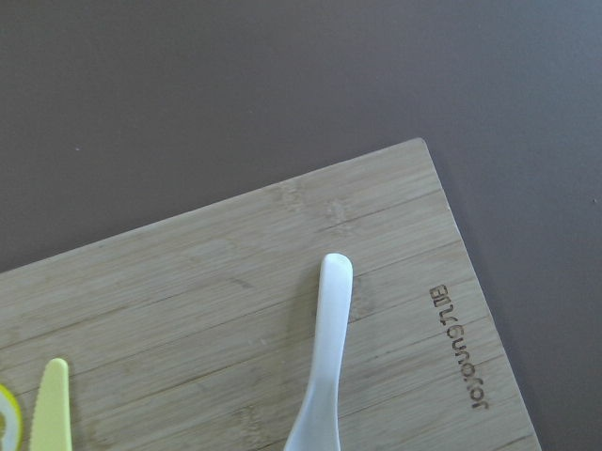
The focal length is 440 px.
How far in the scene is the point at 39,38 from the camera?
258 millimetres

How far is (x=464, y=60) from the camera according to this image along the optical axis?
0.272 metres

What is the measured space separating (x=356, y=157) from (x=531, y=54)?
0.135 meters

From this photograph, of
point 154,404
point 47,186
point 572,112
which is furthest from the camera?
point 572,112

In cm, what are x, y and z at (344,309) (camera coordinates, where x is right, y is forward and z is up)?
(2.2, 22.4, -4.2)

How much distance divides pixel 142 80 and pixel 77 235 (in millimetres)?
98

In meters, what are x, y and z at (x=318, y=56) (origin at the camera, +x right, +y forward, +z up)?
(0.010, 0.267, 0.105)

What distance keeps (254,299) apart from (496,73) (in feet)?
0.664

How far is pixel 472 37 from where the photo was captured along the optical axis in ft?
0.900

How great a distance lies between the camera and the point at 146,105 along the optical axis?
257mm

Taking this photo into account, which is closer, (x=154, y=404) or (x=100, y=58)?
(x=154, y=404)

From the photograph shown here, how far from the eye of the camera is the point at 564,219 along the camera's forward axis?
0.263 metres

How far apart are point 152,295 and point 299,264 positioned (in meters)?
0.080

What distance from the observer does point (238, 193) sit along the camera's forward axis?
0.254 metres

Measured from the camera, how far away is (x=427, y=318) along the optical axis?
0.243 metres

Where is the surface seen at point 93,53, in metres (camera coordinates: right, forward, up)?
(-0.123, 0.259, 0.104)

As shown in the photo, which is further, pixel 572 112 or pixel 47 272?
pixel 572 112

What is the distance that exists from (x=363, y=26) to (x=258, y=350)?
0.668ft

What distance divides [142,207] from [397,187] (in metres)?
0.146

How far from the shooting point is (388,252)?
0.803 ft

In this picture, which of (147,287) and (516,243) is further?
(516,243)

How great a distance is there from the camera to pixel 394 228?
0.809 feet

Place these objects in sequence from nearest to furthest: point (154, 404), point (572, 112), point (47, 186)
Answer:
point (154, 404), point (47, 186), point (572, 112)
